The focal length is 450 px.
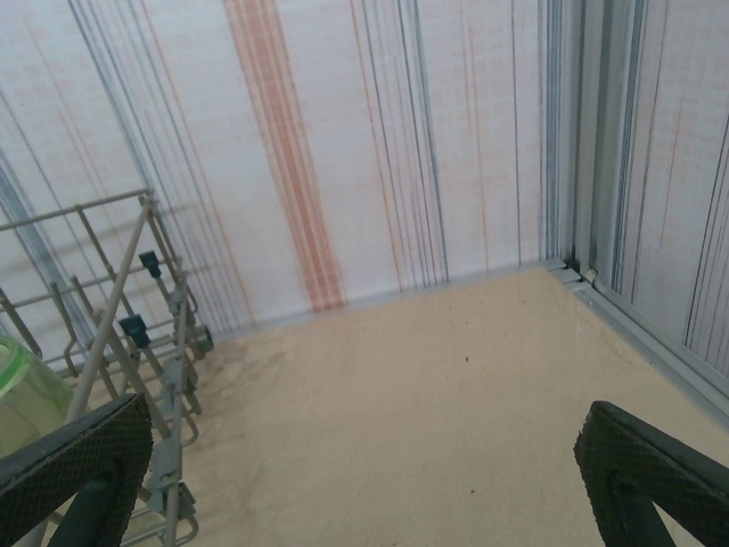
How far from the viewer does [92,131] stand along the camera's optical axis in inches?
15.92

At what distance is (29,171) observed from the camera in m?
0.413

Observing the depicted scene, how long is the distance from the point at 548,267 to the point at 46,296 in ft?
1.764

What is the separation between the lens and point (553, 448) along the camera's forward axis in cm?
28.0

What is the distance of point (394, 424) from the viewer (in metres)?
0.321

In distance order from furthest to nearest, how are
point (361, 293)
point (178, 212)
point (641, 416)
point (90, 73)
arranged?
point (361, 293), point (178, 212), point (90, 73), point (641, 416)

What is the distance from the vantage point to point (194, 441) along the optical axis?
341 mm

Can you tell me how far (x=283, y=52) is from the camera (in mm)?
395

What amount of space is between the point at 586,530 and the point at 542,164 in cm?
34.8

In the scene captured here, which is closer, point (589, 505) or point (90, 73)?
point (589, 505)

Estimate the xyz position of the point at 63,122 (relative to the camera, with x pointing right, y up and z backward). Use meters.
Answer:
(-0.267, 0.133, -0.398)

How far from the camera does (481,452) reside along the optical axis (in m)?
0.287

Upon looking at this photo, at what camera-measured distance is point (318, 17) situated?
1.267 feet

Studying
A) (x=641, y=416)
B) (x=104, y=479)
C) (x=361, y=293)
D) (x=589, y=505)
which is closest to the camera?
(x=104, y=479)

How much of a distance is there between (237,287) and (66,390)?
0.246 metres

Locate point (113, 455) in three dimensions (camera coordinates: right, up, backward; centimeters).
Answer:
(-4.5, -3.3, -8.0)

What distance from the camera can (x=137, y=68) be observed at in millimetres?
387

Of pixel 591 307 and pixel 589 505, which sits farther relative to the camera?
pixel 591 307

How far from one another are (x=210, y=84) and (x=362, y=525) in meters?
0.371

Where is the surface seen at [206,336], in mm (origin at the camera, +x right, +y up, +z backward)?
(-148, -63, -428)

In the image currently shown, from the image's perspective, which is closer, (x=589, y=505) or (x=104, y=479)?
(x=104, y=479)

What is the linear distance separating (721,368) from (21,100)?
0.618 m

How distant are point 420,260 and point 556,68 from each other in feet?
0.753
